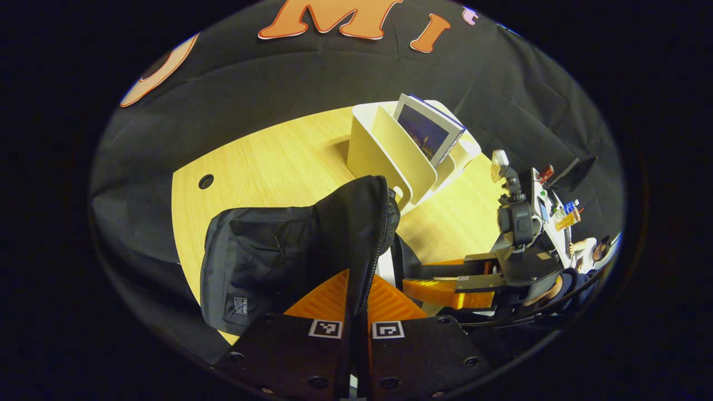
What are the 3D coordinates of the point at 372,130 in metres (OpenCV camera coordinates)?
(0.044, -0.218, 0.428)

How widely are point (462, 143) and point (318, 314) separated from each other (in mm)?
558

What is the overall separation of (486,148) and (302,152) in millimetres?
1173

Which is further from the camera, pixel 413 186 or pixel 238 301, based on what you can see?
pixel 413 186

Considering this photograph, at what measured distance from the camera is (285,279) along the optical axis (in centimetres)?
27.4

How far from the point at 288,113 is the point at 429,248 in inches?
25.95

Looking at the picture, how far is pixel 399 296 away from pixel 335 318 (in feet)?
0.14

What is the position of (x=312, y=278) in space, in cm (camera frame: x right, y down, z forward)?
(-7.7, 14.8, 28.2)

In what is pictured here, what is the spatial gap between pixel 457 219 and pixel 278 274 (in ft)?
1.58

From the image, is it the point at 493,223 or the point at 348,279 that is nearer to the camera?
the point at 348,279

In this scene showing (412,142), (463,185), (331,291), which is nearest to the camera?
(331,291)

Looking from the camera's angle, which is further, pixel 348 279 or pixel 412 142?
pixel 412 142

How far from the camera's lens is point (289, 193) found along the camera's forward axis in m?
0.43

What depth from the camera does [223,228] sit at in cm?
28.0

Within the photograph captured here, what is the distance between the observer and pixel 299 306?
82mm

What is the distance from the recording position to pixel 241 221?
0.30m

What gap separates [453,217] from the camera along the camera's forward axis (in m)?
0.46

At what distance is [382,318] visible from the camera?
7.5cm

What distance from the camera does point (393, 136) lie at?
390 mm

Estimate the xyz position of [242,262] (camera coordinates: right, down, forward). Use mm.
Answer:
(-213, 123, 271)

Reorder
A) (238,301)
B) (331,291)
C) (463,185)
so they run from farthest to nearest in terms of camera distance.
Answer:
(463,185) > (238,301) > (331,291)

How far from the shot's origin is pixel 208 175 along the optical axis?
0.42m

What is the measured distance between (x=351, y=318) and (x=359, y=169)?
15.93 inches
